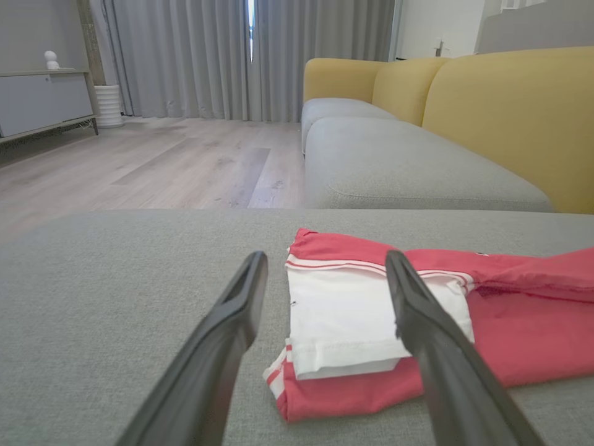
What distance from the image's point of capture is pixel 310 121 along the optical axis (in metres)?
1.712

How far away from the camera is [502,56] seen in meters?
0.989

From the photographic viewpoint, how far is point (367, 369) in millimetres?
179

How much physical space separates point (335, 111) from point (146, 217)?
1500mm

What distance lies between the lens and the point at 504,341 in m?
0.198

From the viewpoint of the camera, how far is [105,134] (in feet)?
8.795

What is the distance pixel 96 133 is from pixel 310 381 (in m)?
3.109

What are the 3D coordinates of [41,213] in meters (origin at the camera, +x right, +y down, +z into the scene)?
(-1.034, -0.038, 1.287)

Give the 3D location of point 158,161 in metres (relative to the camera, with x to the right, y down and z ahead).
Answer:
(-0.861, -0.379, 1.974)

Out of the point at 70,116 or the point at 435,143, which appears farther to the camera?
the point at 70,116

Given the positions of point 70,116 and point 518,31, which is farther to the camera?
point 70,116

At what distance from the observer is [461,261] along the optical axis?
0.254 meters

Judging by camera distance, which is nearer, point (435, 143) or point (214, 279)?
point (214, 279)

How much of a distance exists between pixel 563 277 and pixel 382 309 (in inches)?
6.38

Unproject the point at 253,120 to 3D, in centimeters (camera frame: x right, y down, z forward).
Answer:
(-49.3, -117.5, 357.4)

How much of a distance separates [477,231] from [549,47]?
121.9cm

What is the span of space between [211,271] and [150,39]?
3.876 m

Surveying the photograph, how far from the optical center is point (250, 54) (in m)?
3.346

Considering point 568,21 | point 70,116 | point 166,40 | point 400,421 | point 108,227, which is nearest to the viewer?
point 400,421

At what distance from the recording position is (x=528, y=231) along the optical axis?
1.227 feet

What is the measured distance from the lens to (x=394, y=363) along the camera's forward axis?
7.13 inches

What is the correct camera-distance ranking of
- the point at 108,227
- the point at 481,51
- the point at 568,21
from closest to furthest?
the point at 108,227 < the point at 568,21 < the point at 481,51

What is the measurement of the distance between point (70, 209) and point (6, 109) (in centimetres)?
101.6
